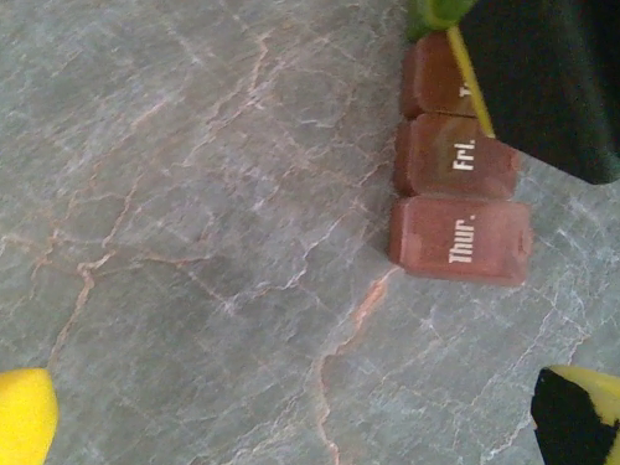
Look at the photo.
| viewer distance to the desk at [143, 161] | 0.174 m. |
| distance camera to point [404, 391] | 0.198 m. |
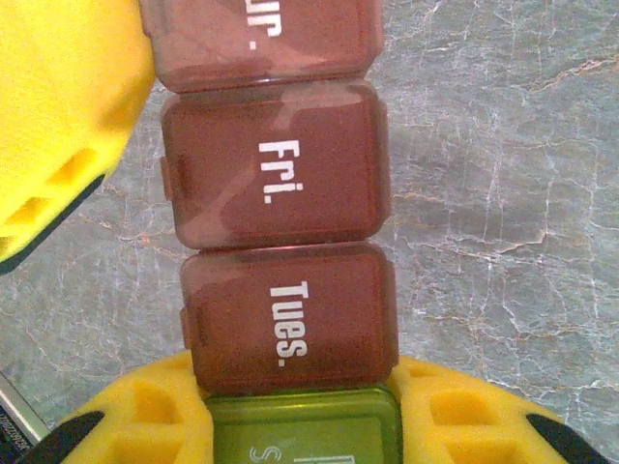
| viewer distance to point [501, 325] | 0.157 m. |
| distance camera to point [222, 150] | 0.068 m. |
